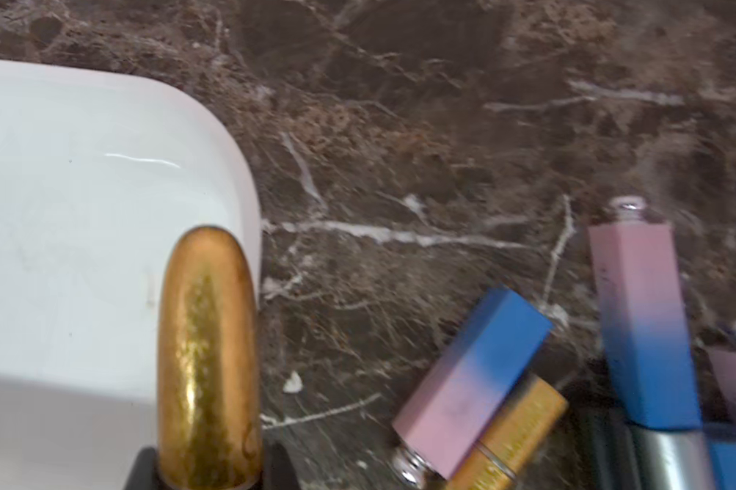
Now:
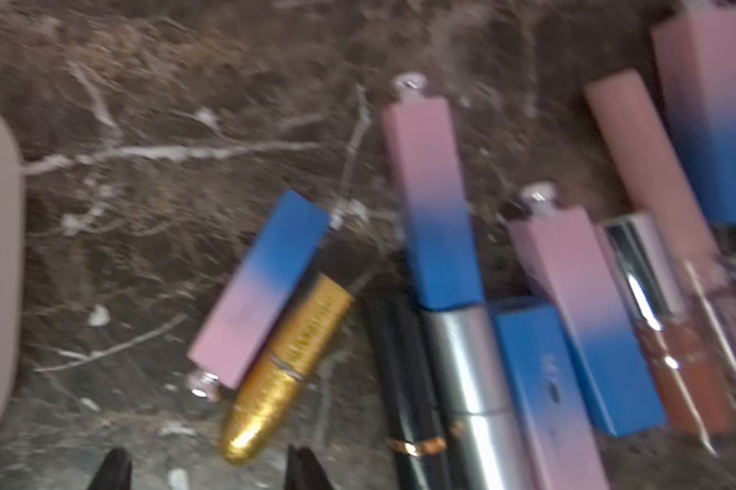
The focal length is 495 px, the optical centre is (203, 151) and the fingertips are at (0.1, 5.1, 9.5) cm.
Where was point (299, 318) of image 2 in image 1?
[514, 417]
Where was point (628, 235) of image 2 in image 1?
out of view
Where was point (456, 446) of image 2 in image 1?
out of view
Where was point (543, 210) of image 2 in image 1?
out of view
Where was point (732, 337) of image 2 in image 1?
out of view
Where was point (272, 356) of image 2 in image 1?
[485, 451]
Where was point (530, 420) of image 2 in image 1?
out of view
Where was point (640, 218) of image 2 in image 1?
out of view
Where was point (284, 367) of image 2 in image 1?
[498, 463]
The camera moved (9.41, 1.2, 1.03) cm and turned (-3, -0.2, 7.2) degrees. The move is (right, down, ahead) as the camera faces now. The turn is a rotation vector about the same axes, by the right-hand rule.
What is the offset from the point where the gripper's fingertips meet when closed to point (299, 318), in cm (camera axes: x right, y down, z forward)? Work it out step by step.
In image 1: (514, 417)
Lens distortion: small
Corrected for the turn = (514, 417) rotated by (3, 0.2, -7.2) degrees = (538, 345)
Disparity in x = 538 − 299 = 239 px
Pixels from centre = 538 − 203 = 335 px
Depth = (focal length × move right − pixels from centre × move ahead) / disparity = (495 × 9.41 − 335 × 1.03) / 239 = (4657.95 − 345.05) / 239 = 4312.9 / 239 = 18.0 cm
Right of the camera ≈ 3.5 cm
Down from the camera ≈ 5.7 cm
Offset = (right, down, depth) − fingertips = (3.5, 5.7, 18.0) − (0.1, 5.1, 9.5) = (3.4, 0.6, 8.5) cm
Between the fingers? no
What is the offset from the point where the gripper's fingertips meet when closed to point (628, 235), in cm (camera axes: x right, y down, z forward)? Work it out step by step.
In image 1: out of view, so can't triangulate
Estimated depth ≈ 16.8 cm
Right of the camera ≈ 14.5 cm
Down from the camera ≈ 2.6 cm
Offset = (right, down, depth) − fingertips = (14.5, 2.6, 16.8) − (0.1, 5.1, 9.5) = (14.4, -2.5, 7.3) cm
Between the fingers? no
